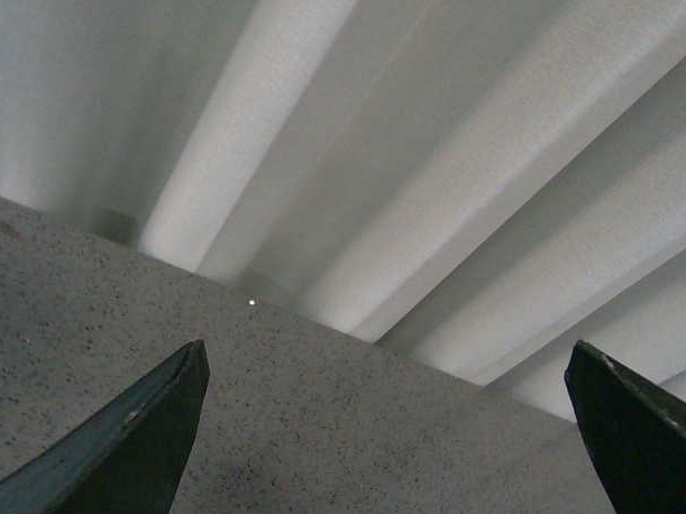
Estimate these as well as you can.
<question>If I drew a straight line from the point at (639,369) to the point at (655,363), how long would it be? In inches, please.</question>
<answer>0.7 in</answer>
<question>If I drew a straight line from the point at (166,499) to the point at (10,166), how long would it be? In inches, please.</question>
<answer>11.7 in</answer>
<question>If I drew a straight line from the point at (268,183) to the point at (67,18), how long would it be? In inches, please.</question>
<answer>5.7 in</answer>
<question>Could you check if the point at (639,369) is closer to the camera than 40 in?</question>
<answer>Yep</answer>
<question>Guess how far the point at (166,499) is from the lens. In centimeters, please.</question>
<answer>8.3 cm</answer>
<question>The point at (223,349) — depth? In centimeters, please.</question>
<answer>32.6 cm</answer>
